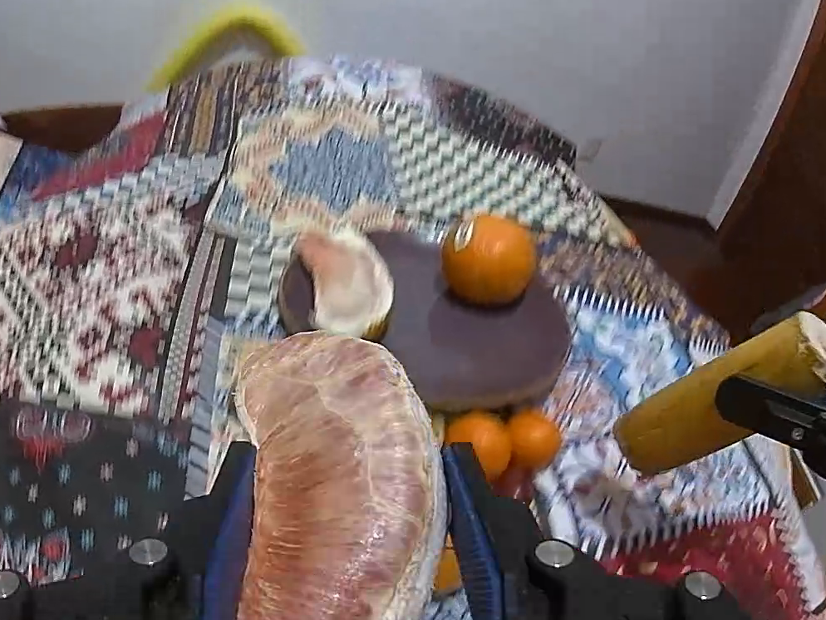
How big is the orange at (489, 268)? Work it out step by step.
True size ≈ 6.4 cm
Endpoints: (489, 214), (489, 306)
Apparent size = 306 - 214 = 92 px
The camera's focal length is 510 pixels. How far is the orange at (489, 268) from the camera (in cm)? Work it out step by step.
Depth = focal length * true size / apparent size = 510 * 6.4 / 92 = 35.5 cm
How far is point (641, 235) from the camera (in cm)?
182.9
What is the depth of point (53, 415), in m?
0.222
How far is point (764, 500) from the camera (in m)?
0.267
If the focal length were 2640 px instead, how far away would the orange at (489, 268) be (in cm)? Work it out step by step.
Depth = focal length * true size / apparent size = 2640 * 6.4 / 92 = 183.7 cm
